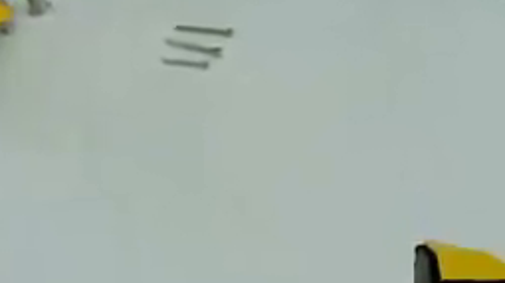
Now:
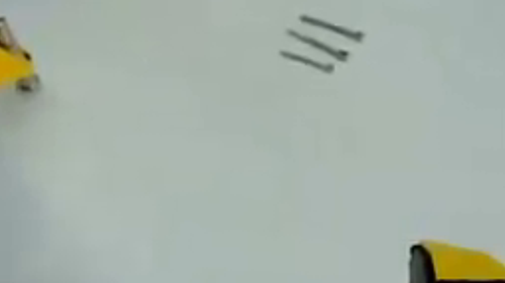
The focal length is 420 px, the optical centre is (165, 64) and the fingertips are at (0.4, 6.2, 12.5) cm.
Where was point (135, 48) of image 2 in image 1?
[32, 85]
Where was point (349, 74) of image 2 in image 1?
[223, 70]
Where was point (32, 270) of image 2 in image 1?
out of view
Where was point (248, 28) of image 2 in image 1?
[130, 48]
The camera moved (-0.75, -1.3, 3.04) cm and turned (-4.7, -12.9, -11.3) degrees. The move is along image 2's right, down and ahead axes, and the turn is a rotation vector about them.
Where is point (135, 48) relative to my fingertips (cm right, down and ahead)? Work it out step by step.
In image 1: (32, 85)
Lens distortion: small
Without the rotation = (32, 85) rotated by (4.7, 12.9, 11.3) degrees = (132, 34)
Shift in y = 34 − 48 = -14 px
Pixels from centre = 34 − 64 = -30 px
Depth = (focal length × move down − pixels from centre × move ahead) ÷ shift = (420 × (-1.3) − (-30) × 3.04) ÷ (-14) = (-546 − (-91.2)) ÷ (-14) = -454.8 ÷ (-14) = 32.5 cm
Right of the camera = (x − centre x) × depth ÷ focal length = (135 − 165) × 32.5 ÷ 420 = -2.3 cm
Down from the camera = (y − centre y) × depth ÷ focal length = (48 − 64) × 32.5 ÷ 420 = -1.2 cm
Offset = (right, down, depth) − fingertips = (-2.3, -1.2, 32.5) − (0.4, 6.2, 12.5) = (-2.7, -7.4, 20.0) cm
If I closed now, would that point be between the fingertips? no
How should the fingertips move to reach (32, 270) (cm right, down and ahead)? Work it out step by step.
In image 1: out of view, so can't triangulate
Estimated depth ≈ 19.8 cm
Right of the camera ≈ -7.1 cm
Down from the camera ≈ 11.0 cm
Offset = (right, down, depth) − fingertips = (-7.1, 11.0, 19.8) − (0.4, 6.2, 12.5) = (-7.5, 4.8, 7.3) cm
If I closed now, would that point be between the fingertips? no
